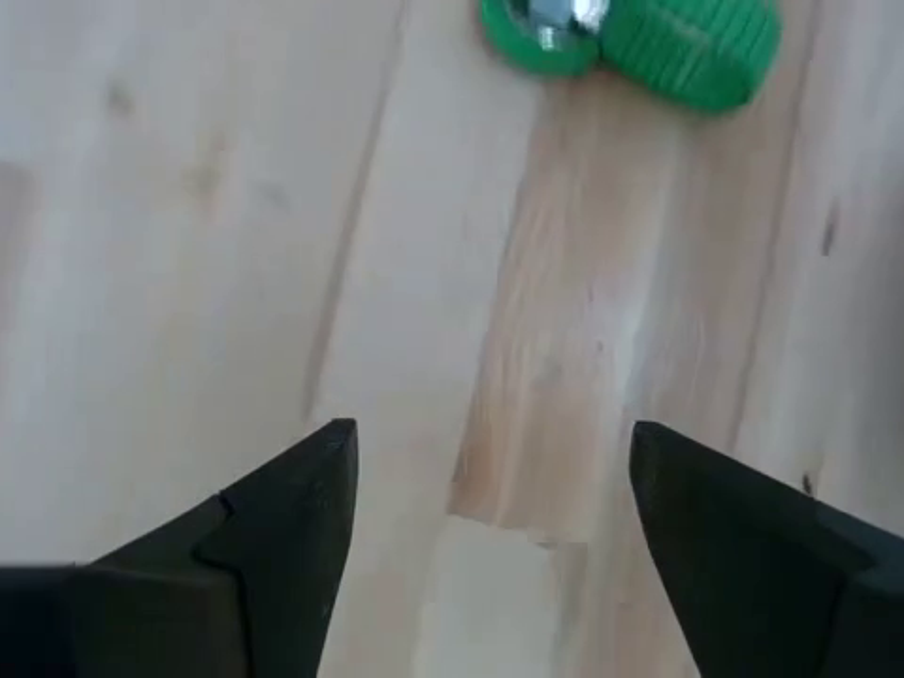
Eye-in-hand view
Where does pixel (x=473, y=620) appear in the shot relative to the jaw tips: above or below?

below

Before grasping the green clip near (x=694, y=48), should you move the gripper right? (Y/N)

Y

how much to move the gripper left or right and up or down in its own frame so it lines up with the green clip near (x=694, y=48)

right by 5.5 centimetres; up by 7.2 centimetres

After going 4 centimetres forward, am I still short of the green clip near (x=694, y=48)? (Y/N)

Y

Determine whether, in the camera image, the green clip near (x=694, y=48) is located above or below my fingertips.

above

